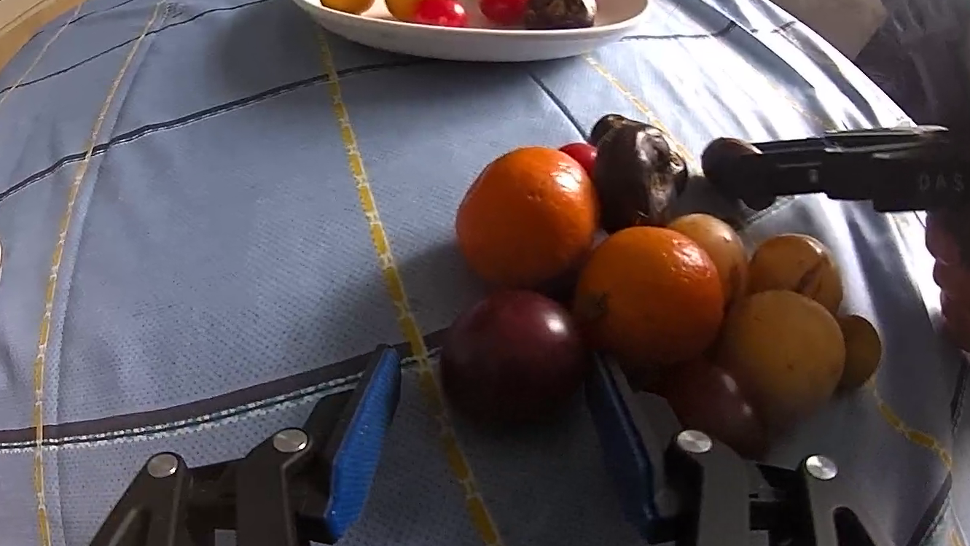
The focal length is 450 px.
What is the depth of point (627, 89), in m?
0.249
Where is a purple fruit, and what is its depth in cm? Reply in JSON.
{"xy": [511, 356], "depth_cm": 10.2}
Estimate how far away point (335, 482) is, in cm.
6.9
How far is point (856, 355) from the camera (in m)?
0.121
